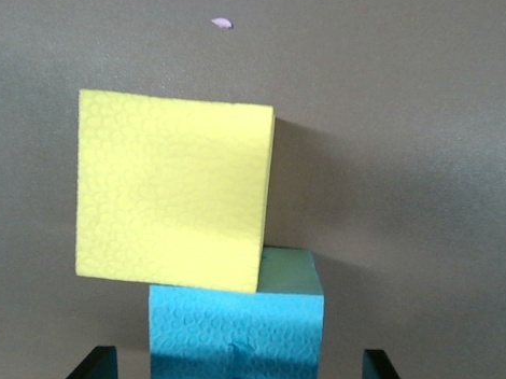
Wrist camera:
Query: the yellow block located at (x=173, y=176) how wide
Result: About 5.9 centimetres.
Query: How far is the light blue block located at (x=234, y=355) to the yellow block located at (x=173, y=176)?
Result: About 6.5 centimetres.
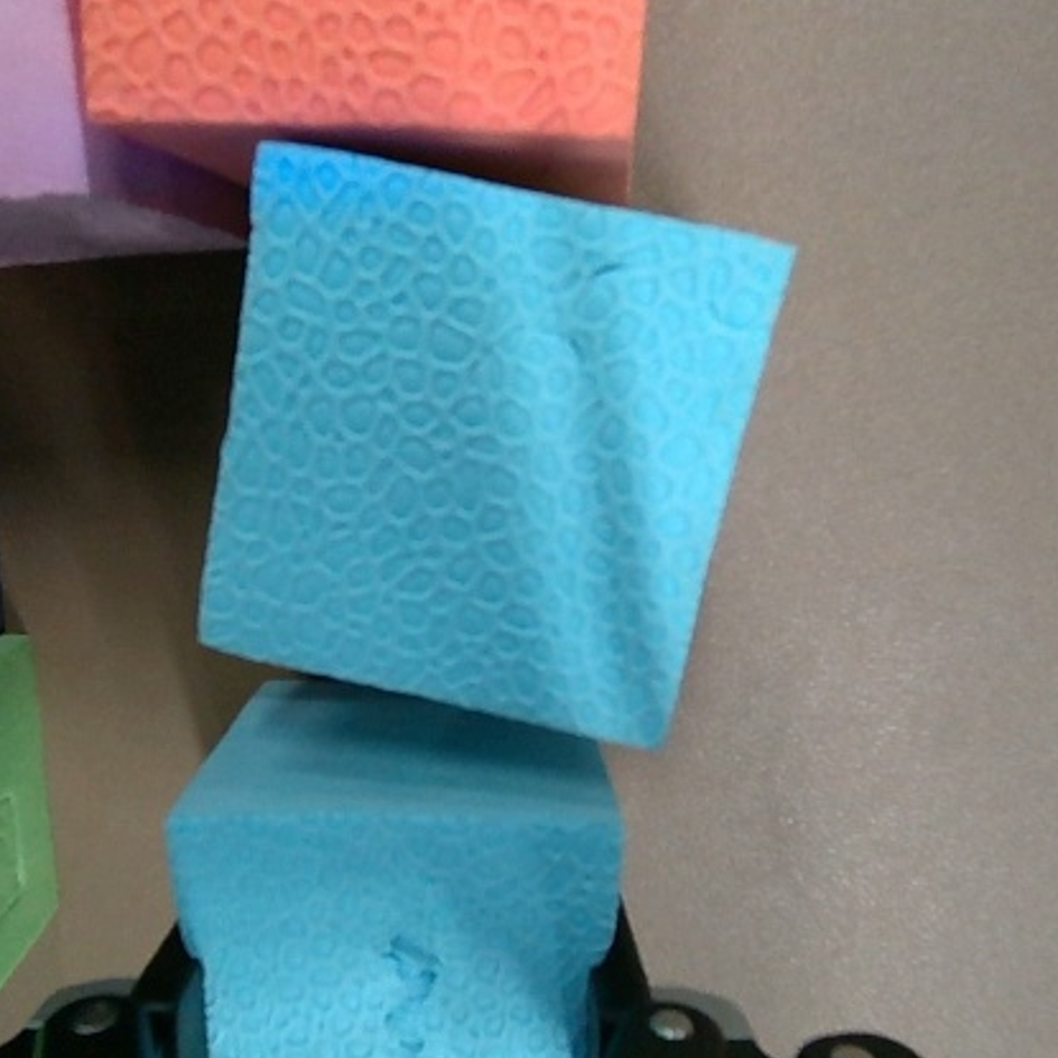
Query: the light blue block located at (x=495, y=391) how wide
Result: About 5.7 centimetres.
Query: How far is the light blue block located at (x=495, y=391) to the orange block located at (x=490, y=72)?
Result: About 3.2 centimetres.
